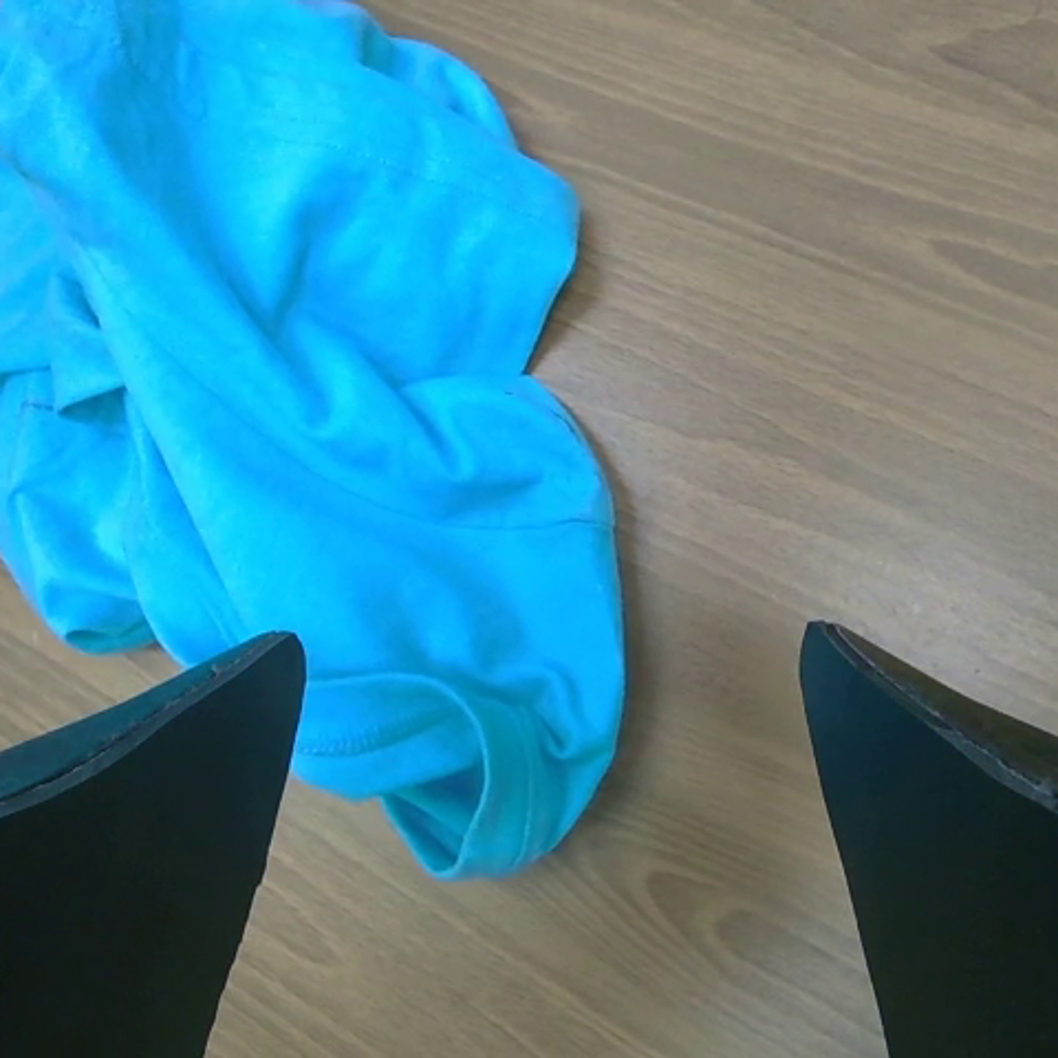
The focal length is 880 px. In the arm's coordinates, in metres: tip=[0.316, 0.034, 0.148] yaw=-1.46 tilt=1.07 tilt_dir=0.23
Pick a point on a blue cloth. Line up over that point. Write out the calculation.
Blue cloth: pixel (210, 340)
Where the gripper would land: (653, 667)
Gap right in the picture ~ -0.109 m
Gap up in the picture ~ 0.088 m
Picture right, in the arm's axes = (cos(yaw), sin(yaw)) = (cos(-1.46), sin(-1.46)) = (0.111, -0.994)
Picture up, in the arm's axes = (-sin(yaw), cos(yaw)) = (0.994, 0.111)
Move = gap right * picture right + gap up * picture up = -0.109 * (0.111, -0.994) + 0.088 * (0.994, 0.111) = (0.075, 0.118) m
New position = tip + move = (0.316, 0.034) + (0.075, 0.118) = (0.391, 0.152) m
Distance to move = sqrt(0.075**2 + 0.118**2) = 0.140 m
Lined up before moving (within 0.02 m)? 0.140 >= 0.02, so no
